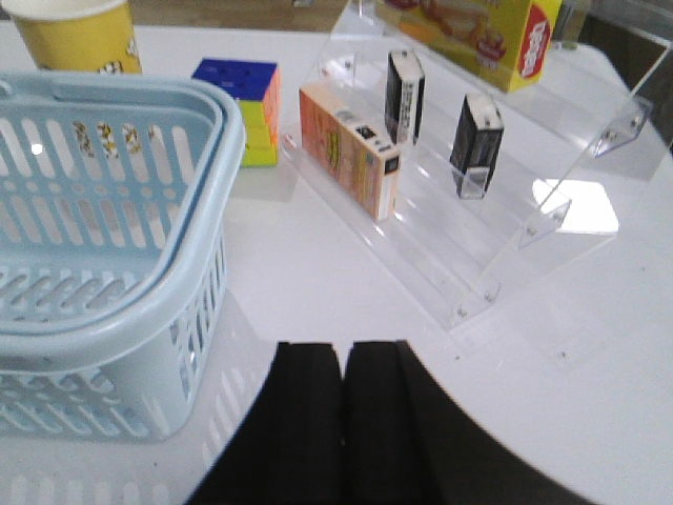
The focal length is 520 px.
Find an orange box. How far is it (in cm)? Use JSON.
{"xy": [496, 39], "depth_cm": 42.1}
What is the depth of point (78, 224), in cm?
45.3
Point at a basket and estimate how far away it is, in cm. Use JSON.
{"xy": [120, 163], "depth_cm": 41.8}
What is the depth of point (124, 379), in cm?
28.0
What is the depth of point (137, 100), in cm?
37.5
